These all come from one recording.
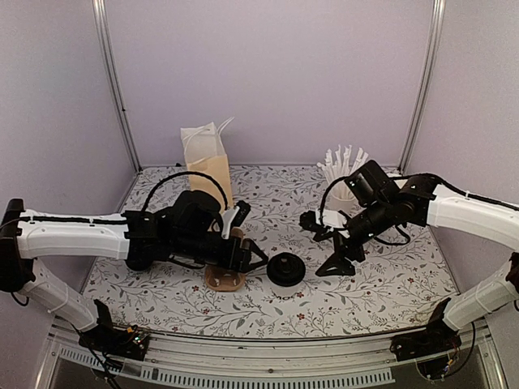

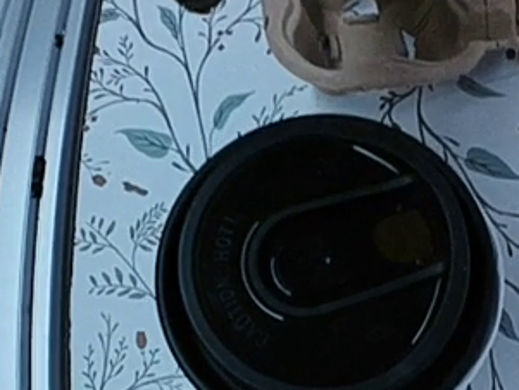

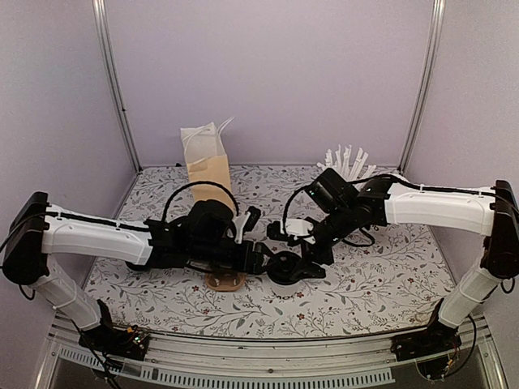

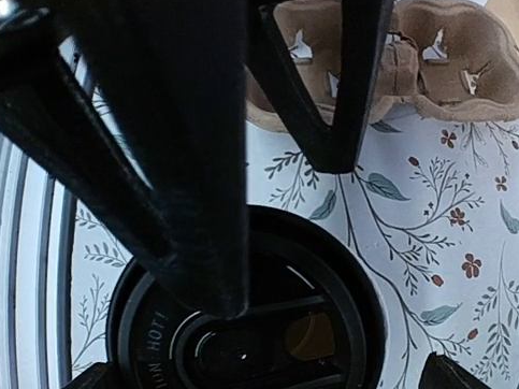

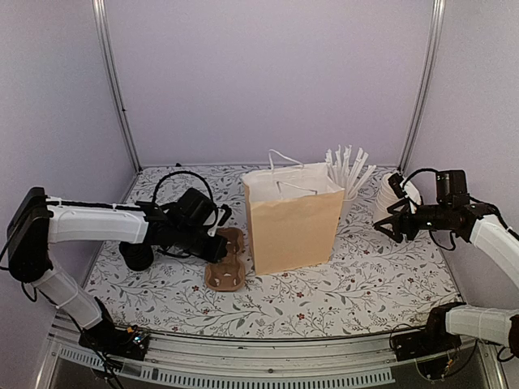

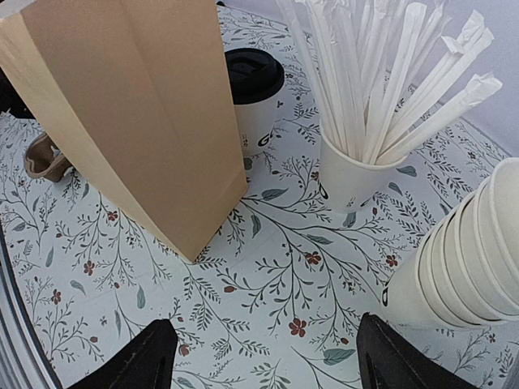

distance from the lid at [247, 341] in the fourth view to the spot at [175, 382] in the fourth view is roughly 24 millimeters
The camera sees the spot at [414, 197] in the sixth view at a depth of 319 millimeters.
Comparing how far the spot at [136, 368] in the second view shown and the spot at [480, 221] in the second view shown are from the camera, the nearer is the spot at [480, 221] in the second view shown.
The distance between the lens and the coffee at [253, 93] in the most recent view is 260 millimeters.
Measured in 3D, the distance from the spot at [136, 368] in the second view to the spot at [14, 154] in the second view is 144 millimeters.
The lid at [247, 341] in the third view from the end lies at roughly 97 millimeters from the camera.
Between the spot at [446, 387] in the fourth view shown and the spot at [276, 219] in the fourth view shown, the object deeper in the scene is the spot at [276, 219] in the fourth view shown.
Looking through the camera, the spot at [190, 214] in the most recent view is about 238 millimeters away.
